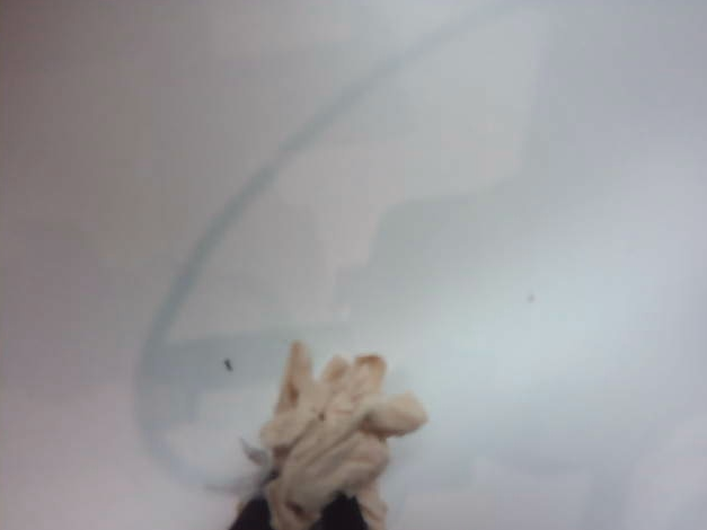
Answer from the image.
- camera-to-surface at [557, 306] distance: 128 mm.
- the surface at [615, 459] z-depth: 130 mm.
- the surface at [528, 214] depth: 127 mm.
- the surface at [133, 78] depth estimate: 118 mm.
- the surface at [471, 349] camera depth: 127 mm.
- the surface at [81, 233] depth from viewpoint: 118 mm.
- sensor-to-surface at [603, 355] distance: 130 mm.
